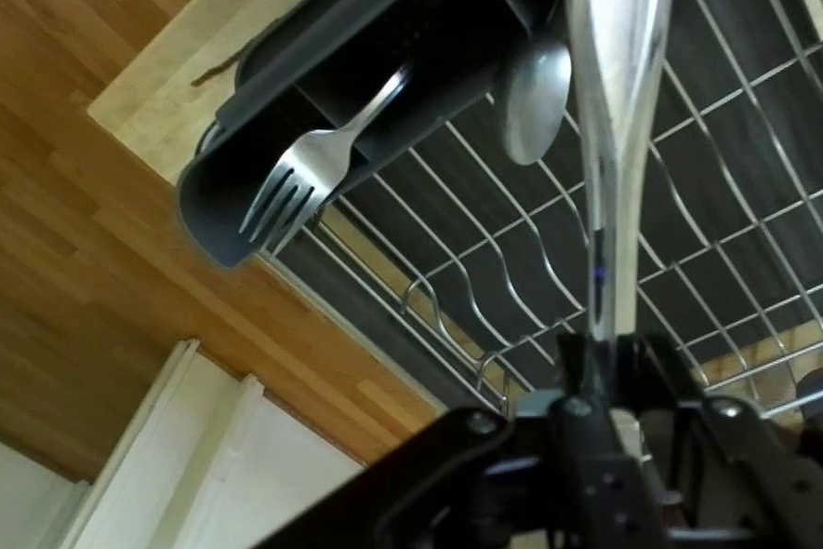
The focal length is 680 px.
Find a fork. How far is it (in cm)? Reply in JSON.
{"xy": [305, 177], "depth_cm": 30.8}
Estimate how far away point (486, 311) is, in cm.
50.4
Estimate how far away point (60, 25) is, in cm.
141.5
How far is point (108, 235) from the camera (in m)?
1.75
